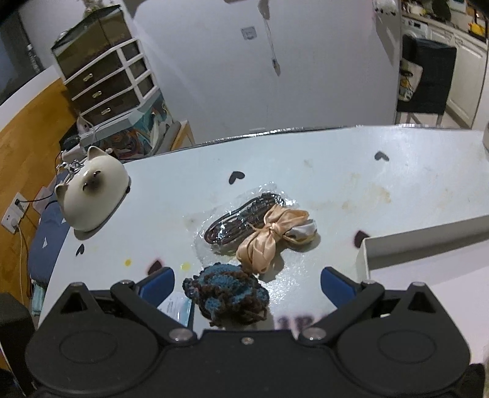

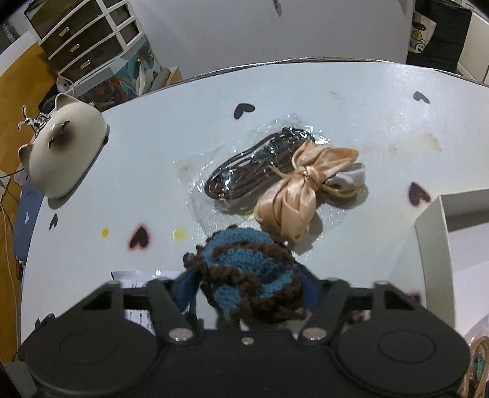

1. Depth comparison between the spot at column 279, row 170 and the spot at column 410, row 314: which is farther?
The spot at column 279, row 170.
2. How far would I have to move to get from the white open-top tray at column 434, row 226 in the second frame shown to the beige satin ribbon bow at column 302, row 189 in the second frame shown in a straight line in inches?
About 4.4 inches.
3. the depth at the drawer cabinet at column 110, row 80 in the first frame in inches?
About 26.3 inches.
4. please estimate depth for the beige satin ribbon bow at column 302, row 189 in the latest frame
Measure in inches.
About 6.8 inches.
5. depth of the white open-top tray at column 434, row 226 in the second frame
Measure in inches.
About 5.2 inches.
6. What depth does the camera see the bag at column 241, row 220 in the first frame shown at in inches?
About 12.0 inches.
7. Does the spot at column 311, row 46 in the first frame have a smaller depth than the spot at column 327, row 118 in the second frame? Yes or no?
No.
